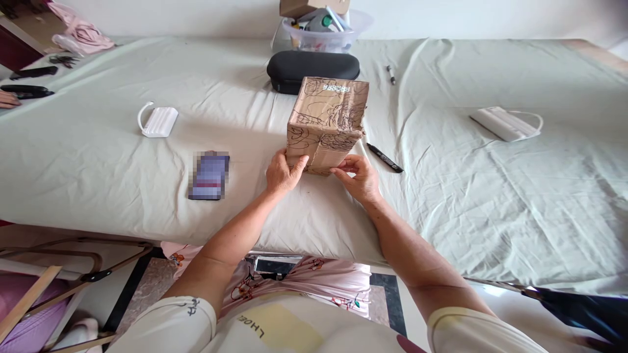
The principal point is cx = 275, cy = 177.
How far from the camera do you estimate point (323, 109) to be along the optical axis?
0.235 meters

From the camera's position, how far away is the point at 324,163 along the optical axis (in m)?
0.326

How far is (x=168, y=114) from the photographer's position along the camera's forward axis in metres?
0.492

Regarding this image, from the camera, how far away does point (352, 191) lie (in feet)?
1.045

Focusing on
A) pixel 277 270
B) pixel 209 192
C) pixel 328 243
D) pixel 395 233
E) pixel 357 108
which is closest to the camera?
pixel 357 108

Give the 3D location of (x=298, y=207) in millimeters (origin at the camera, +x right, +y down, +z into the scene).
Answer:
(54, 94, 361)

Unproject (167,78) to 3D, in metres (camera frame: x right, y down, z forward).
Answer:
(-0.431, -0.525, 0.618)

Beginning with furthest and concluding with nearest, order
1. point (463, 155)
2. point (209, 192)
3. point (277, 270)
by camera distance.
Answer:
point (277, 270), point (463, 155), point (209, 192)

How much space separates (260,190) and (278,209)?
0.075 m

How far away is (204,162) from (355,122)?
0.386 metres

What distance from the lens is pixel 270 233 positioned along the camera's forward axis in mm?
339

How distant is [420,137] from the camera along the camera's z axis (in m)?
0.441

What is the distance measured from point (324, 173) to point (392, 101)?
1.446ft

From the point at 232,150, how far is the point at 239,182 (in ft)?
0.440

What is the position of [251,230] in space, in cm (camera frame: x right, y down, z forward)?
(-4.5, 13.6, 30.3)

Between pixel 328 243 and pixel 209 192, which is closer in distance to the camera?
pixel 328 243

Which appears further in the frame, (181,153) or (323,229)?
(181,153)

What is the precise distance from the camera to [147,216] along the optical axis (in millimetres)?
368

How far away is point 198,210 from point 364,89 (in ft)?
1.472

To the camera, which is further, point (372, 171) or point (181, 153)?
point (181, 153)

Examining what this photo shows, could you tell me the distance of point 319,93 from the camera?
249 millimetres

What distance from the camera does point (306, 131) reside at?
229 mm

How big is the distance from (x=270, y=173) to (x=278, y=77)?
43.6cm
